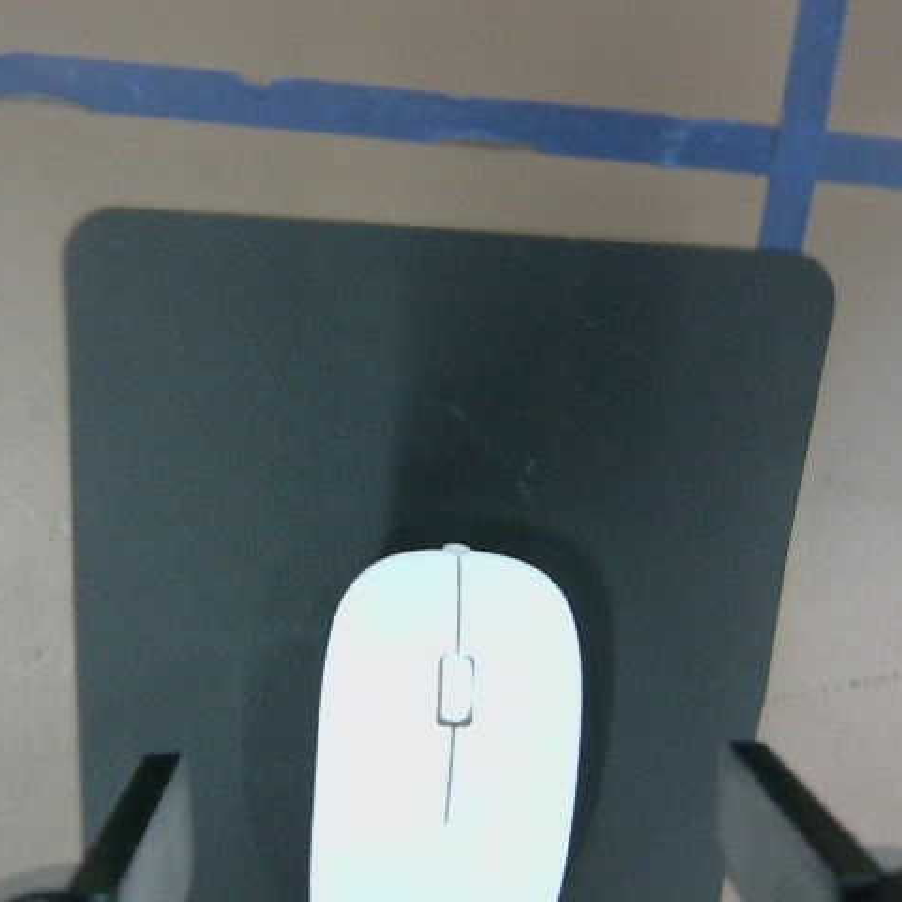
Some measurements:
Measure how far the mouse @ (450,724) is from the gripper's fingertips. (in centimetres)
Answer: Around 2.5 centimetres.
